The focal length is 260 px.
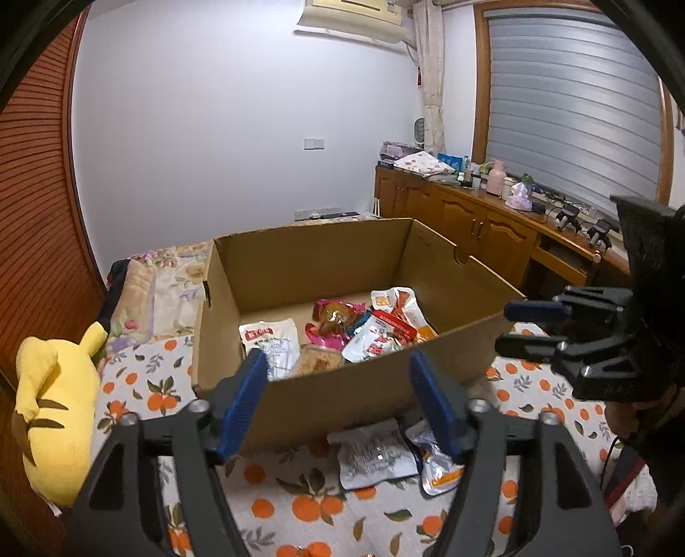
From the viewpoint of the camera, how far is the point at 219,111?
54.80 inches

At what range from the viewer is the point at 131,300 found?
0.645 metres

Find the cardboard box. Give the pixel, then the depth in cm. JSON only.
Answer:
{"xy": [326, 399], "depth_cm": 17.2}

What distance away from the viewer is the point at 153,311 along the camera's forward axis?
0.711 metres

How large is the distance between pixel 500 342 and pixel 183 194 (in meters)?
2.021

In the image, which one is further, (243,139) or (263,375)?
(243,139)

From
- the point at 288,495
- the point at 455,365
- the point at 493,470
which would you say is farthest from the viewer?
the point at 455,365

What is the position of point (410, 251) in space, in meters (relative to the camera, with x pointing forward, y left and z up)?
(0.405, -0.110, 0.052)

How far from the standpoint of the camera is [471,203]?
1.378 meters

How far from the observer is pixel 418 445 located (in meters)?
0.205

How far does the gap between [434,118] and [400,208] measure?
0.819 metres

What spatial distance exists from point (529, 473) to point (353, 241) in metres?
0.357

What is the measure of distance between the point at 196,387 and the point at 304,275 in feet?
0.859

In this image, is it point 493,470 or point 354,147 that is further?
point 354,147

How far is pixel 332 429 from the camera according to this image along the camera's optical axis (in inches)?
8.26

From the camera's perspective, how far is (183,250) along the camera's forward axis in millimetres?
1108

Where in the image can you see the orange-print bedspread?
(300, 510)

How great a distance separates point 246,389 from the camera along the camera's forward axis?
86 mm

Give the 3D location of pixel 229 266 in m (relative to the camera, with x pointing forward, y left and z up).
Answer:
(0.332, 0.150, 0.024)
